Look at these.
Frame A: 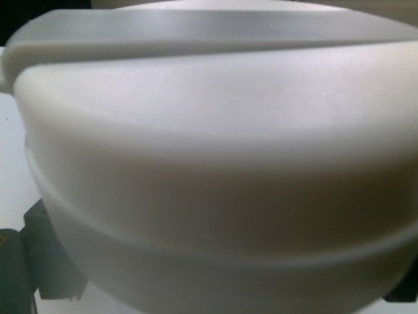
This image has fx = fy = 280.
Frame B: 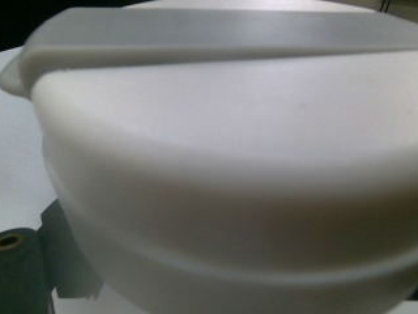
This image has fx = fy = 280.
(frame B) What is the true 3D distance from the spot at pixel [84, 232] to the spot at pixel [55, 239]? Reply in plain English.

My estimate is 0.9 centimetres.

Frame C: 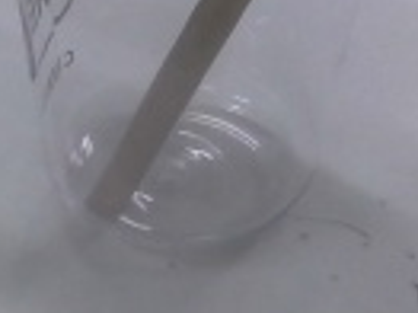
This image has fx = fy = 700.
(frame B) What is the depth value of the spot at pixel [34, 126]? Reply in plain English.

That's 23.2 centimetres.

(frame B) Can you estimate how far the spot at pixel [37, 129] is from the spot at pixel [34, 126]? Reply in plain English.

Around 0.5 centimetres.

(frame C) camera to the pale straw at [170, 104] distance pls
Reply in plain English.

It's about 16.2 centimetres away.

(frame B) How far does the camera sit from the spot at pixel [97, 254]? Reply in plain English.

7.1 centimetres or so.

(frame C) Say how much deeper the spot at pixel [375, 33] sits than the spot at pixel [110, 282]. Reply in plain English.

8.8 centimetres more distance.

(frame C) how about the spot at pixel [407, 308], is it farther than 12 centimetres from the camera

Yes.

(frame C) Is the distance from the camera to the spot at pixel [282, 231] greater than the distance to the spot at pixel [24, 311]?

Yes.

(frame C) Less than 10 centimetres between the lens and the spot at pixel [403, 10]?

No.

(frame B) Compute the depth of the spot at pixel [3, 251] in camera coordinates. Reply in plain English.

The camera is 6.2 centimetres from the spot at pixel [3, 251].

